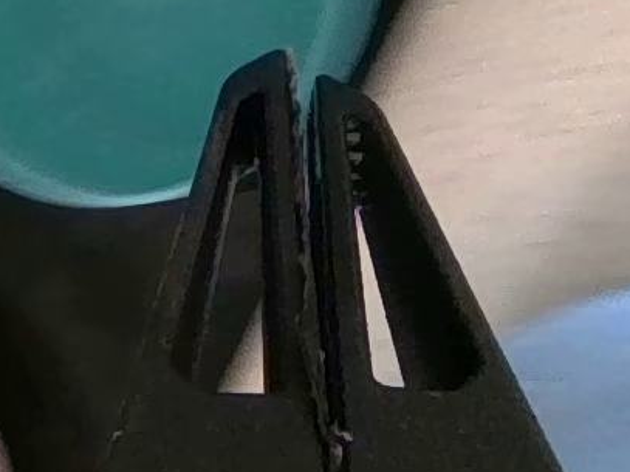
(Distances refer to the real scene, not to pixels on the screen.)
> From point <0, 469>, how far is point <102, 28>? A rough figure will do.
14 cm.
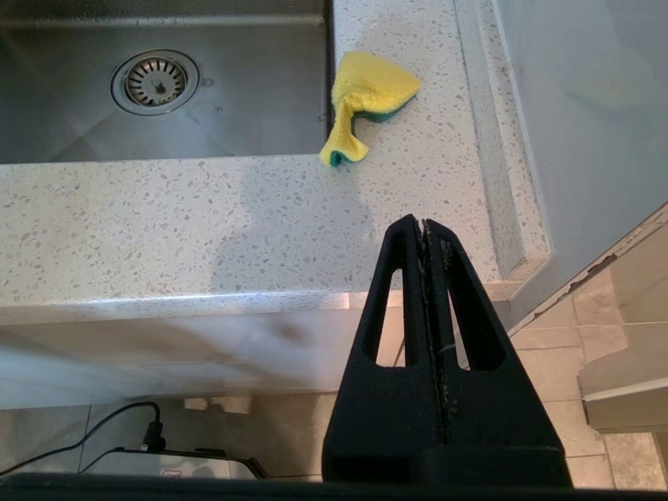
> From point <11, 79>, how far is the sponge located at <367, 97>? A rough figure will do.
58 cm.
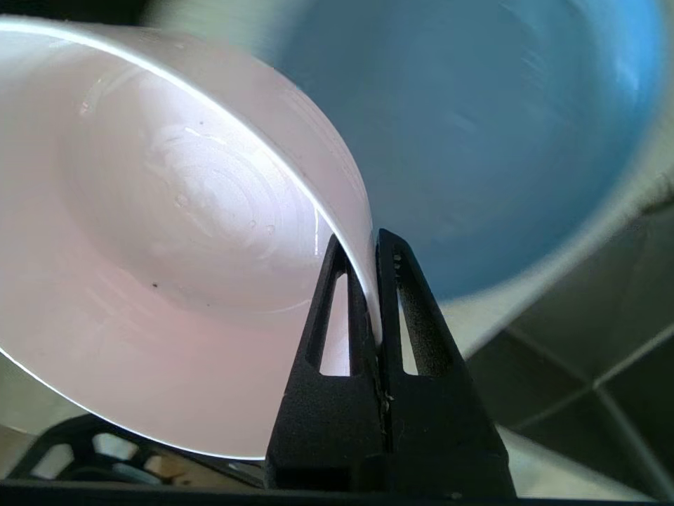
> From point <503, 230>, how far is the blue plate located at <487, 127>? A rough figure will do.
7 cm.
